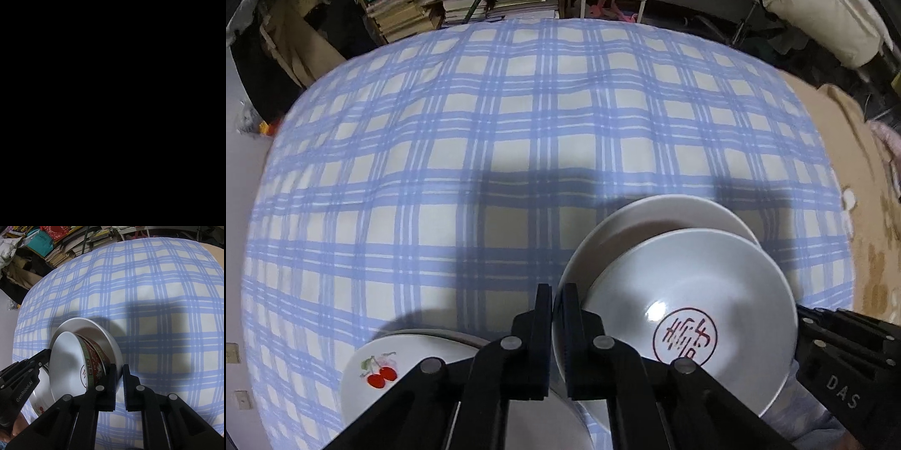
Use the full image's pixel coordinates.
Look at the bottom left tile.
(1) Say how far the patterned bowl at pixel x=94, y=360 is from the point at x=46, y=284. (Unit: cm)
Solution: 37.2 centimetres
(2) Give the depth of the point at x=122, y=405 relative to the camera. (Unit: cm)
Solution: 14.7 centimetres
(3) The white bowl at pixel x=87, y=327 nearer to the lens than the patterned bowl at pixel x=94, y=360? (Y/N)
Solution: N
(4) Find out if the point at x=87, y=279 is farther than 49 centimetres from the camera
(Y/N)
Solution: N
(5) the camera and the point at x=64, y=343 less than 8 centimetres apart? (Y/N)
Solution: N
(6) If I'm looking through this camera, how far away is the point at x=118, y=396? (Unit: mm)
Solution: 152 millimetres
